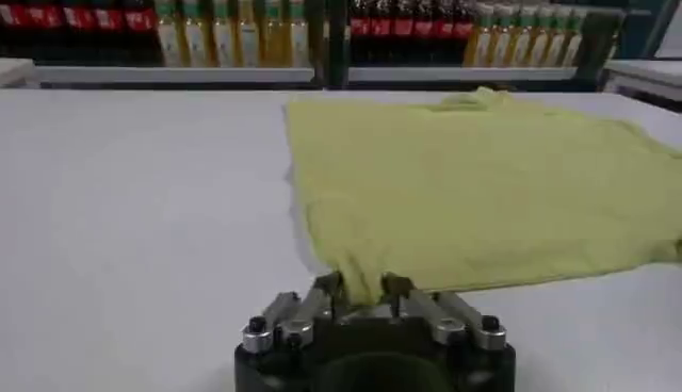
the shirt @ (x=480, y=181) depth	36.4 centimetres
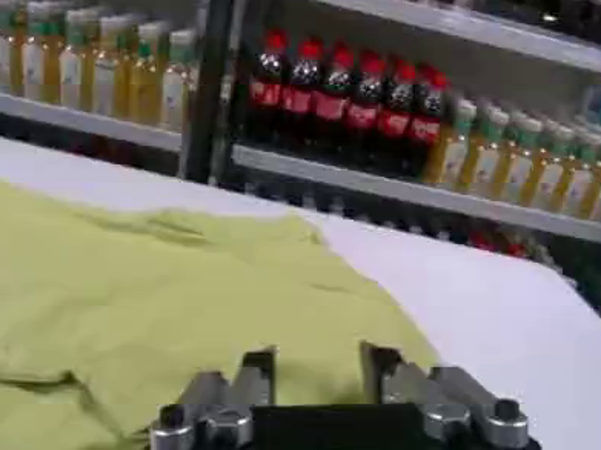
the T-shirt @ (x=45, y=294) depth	33.5 centimetres
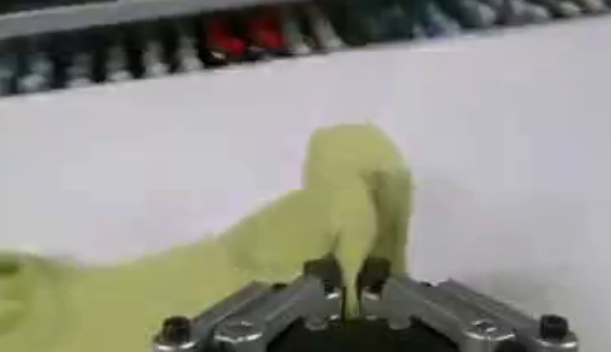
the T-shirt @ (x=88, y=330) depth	32.0 centimetres
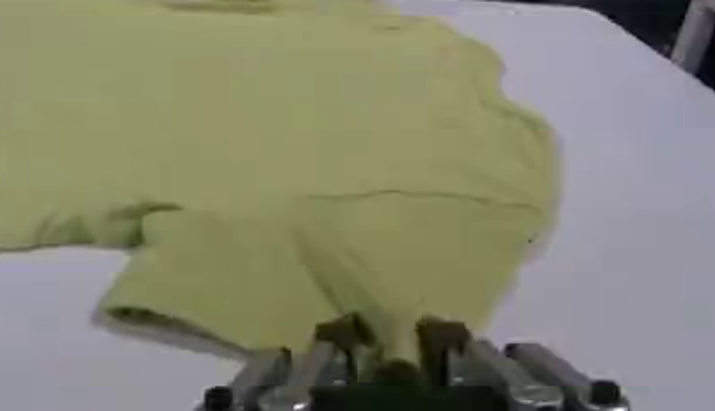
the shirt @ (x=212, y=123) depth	36.9 centimetres
